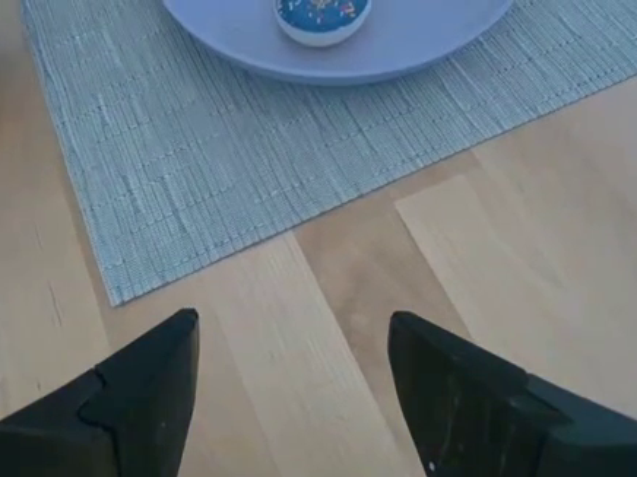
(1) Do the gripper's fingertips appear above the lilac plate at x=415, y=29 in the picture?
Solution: No
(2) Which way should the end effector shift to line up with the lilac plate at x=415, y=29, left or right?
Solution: Right
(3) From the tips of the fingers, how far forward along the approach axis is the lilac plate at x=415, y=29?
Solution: 0.178 m
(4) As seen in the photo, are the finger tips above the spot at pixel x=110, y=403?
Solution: Yes
